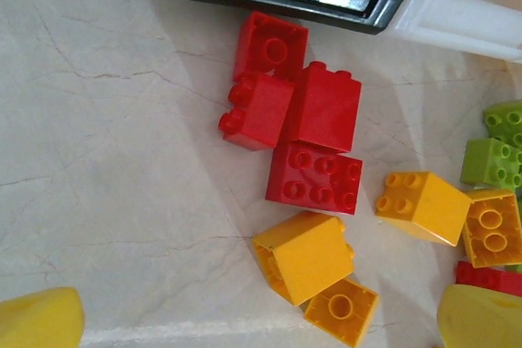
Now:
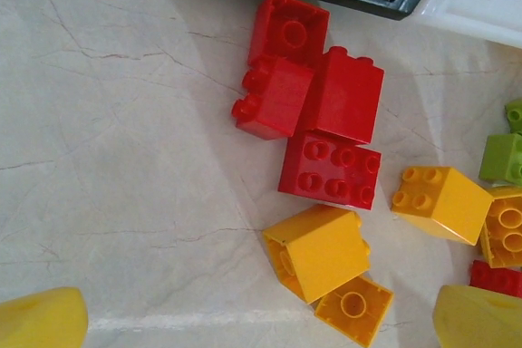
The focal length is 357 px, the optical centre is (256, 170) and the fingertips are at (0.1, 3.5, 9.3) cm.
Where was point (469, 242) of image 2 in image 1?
[450, 243]
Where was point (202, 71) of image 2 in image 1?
[190, 87]
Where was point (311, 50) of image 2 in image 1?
[291, 65]
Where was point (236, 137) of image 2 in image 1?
[223, 149]
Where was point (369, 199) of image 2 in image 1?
[352, 205]
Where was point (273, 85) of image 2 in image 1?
[256, 99]
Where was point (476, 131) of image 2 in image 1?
[455, 137]
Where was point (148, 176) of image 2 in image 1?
[140, 188]
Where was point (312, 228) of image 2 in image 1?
[297, 233]
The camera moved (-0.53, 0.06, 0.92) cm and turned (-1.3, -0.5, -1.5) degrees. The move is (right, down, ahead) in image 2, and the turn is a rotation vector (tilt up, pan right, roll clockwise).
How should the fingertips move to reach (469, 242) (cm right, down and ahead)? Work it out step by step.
In image 1: (450, 243)
Lens distortion: small
Without the rotation = (450, 243) rotated by (1.3, 0.5, 1.5) degrees = (451, 240)
Parallax in x = 451 − 469 = -18 px
Pixels from centre = 451 − 256 = 195 px
Depth = (focal length × move right − pixels from centre × move ahead) ÷ parallax = (357 × (-0.53) − 195 × 0.92) ÷ (-18) = (-189.21 − 179.4) ÷ (-18) = -368.61 ÷ (-18) = 20.5 cm
Right of the camera ≈ 12.4 cm
Down from the camera ≈ 4.2 cm
From the fingertips = (right, down, depth) − fingertips = (12.4, 4.2, 20.5) − (0.1, 3.5, 9.3) = (12.3, 0.7, 11.2) cm
Between the fingers? no
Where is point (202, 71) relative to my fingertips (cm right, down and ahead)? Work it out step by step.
In image 1: (190, 87)
Lens distortion: small
Without the rotation = (190, 87) rotated by (1.3, 0.5, 1.5) degrees = (195, 77)
Parallax in x = 195 − 202 = -7 px, too small to triangulate
Estimated depth ≈ 17.7 cm
Right of the camera = (x − centre x) × depth ÷ focal length = (202 − 256) × 17.7 ÷ 357 = -2.7 cm
Down from the camera = (y − centre y) × depth ÷ focal length = (71 − 170) × 17.7 ÷ 357 = -4.9 cm
From the fingertips = (right, down, depth) − fingertips = (-2.7, -4.9, 17.7) − (0.1, 3.5, 9.3) = (-2.8, -8.4, 8.4) cm
Between the fingers? no
